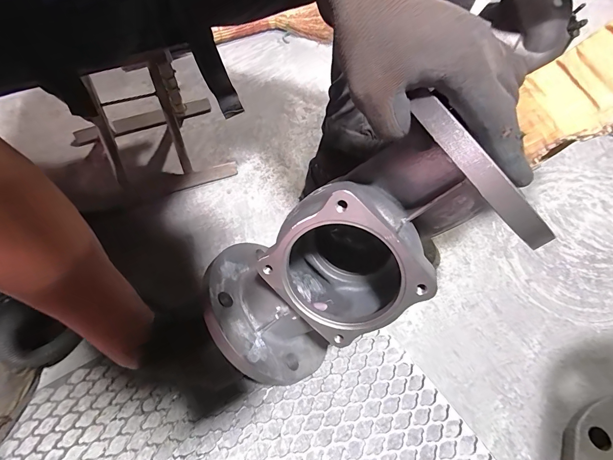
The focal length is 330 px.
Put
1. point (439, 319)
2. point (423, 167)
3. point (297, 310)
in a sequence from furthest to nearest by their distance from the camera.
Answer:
point (439, 319)
point (297, 310)
point (423, 167)

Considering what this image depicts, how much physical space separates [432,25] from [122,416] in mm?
508

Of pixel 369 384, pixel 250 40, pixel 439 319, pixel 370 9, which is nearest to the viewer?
pixel 370 9

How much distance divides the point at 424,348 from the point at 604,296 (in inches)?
11.61

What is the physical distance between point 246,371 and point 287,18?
1.018 meters

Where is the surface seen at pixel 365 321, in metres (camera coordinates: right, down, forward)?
(0.054, 0.083, 0.299)

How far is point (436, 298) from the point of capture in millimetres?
496

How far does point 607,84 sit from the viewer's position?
0.244m

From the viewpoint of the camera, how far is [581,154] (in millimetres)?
666

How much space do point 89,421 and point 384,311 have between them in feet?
1.270

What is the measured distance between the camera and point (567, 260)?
532 mm

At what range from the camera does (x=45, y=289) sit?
281 millimetres

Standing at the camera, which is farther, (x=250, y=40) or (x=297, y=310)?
(x=250, y=40)

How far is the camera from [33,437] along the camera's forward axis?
39.1cm

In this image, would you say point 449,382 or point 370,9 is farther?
point 449,382

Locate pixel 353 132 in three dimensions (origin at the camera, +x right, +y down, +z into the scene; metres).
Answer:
(0.064, -0.131, 0.440)

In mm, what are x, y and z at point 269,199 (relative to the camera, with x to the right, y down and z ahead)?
(-71, -58, 616)

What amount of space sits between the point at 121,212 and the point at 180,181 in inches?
4.69

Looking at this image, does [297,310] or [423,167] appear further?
[297,310]

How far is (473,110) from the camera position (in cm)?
20.5

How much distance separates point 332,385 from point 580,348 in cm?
34.4

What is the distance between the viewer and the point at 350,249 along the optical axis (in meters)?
0.435

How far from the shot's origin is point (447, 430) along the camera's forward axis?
39.0cm
